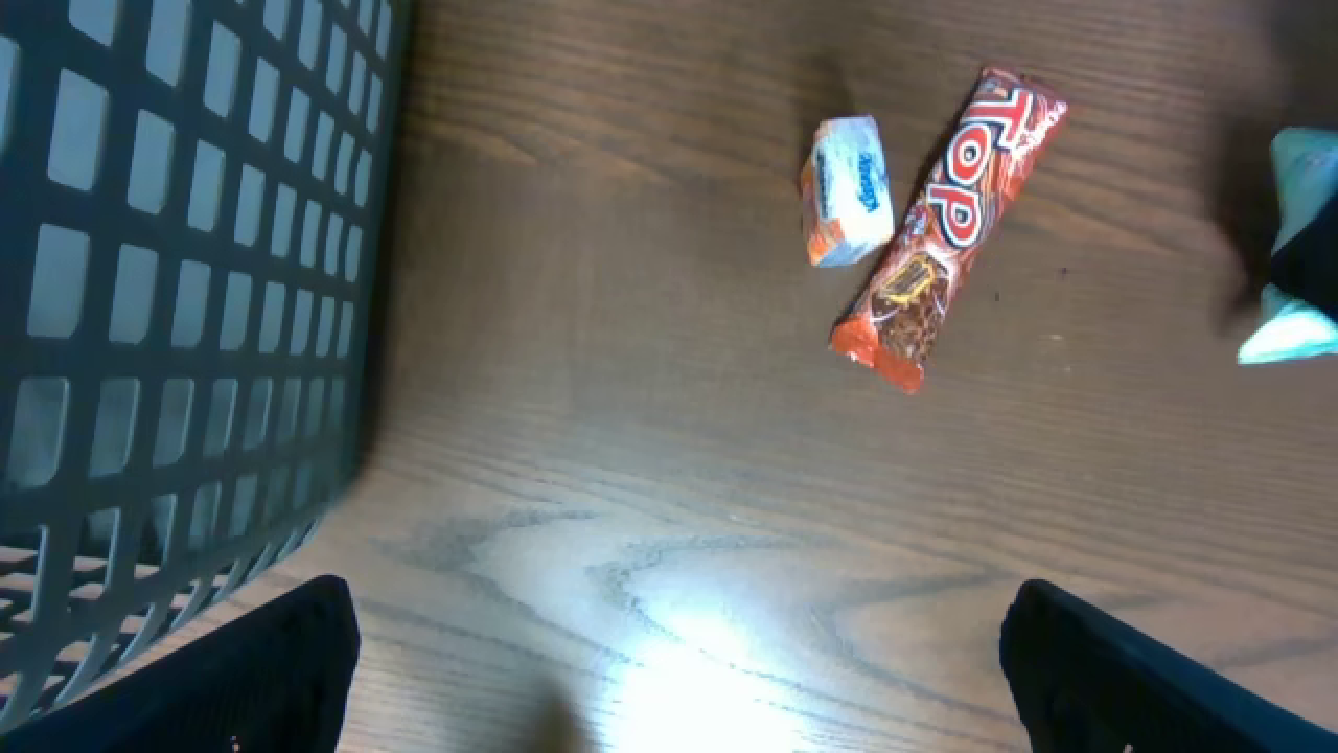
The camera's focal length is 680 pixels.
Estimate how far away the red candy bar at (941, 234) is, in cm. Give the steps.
Physical size ≈ 16.7 cm
Edge pixels: (871, 367), (1026, 78)
Size in pixels = √((1026 - 871)² + (367 - 78)²) = 328 px
Depth = focal length · physical size / size in pixels = 680 · 16.7 / 328 = 34.6 cm
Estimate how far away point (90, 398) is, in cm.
16.7
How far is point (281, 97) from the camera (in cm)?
23.4
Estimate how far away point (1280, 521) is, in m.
0.35
